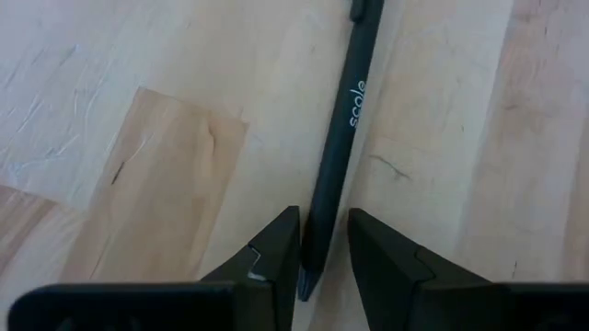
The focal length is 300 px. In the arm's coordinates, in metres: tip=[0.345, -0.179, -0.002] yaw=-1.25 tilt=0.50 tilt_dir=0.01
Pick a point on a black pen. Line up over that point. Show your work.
Black pen: pixel (340, 139)
Going straight down, the gripper lands at: (324, 220)
Error right in the image ≈ 0.003 m
Error up in the image ≈ 0.027 m
Image right, in the arm's axes = (cos(yaw), sin(yaw)) = (cos(-1.25), sin(-1.25)) = (0.315, -0.949)
Image up, in the arm's axes = (-sin(yaw), cos(yaw)) = (0.949, 0.315)
Move = error right × image right + error up × image up = 0.003 × (0.315, -0.949) + 0.027 × (0.949, 0.315) = (0.027, 0.006) m
Goal = tip + move = (0.345, -0.179) + (0.027, 0.006) = (0.372, -0.173) m
Length of the move = √(0.027² + 0.006²) = 0.028 m
Lined up to begin with (within 0.02 m)? 0.028 ≥ 0.02, so no
